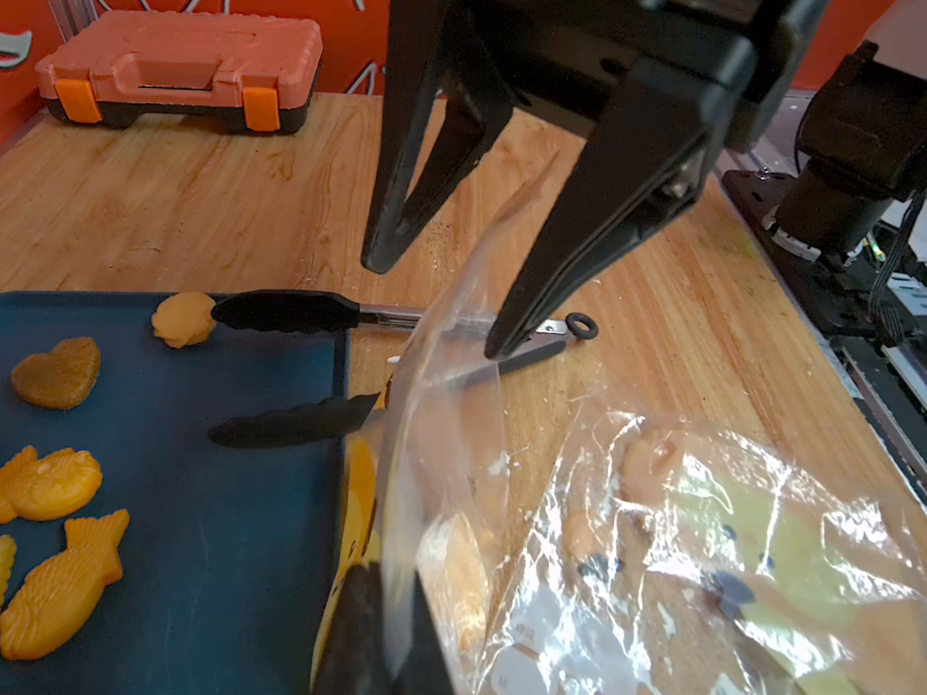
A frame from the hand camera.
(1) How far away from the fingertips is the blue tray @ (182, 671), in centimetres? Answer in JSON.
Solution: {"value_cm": 18.1}
